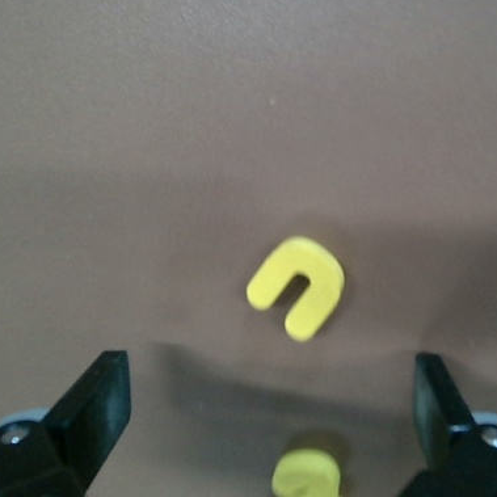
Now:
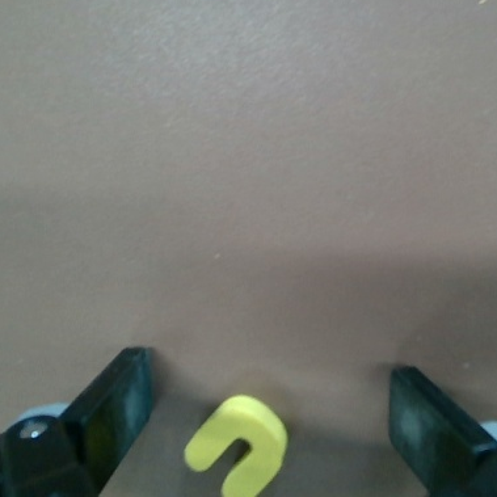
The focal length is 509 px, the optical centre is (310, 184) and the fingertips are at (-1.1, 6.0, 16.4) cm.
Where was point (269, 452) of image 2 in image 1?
[326, 285]
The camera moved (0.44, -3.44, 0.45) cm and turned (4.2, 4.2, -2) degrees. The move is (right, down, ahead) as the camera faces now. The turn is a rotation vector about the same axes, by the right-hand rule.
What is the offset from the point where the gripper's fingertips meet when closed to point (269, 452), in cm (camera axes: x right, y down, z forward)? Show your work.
Same point in image 1: (326, 285)
Lens distortion: small
With the camera's turn undone = (326, 285) rotated by (-4.2, -4.2, 2) degrees = (284, 324)
Parallax in y = 324 − 452 = -128 px
Pixels from centre = 324 − 184 = 140 px
Depth = (focal length × move down − pixels from centre × move ahead) / parallax = (509 × (-3.44) − 140 × 0.45) / (-128) = (-1750.96 − 63) / (-128) = -1813.96 / (-128) = 14.2 cm
Right of the camera = (x − centre x) × depth / focal length = (269 − 310) × 14.2 / 509 = -1.1 cm
Down from the camera = (y − centre y) × depth / focal length = (452 − 184) × 14.2 / 509 = 7.5 cm
From the fingertips = (right, down, depth) − fingertips = (-1.1, 7.5, 14.2) − (-1.1, 6.0, 16.4) = (0.0, 1.5, -2.2) cm
Between the fingers? maybe
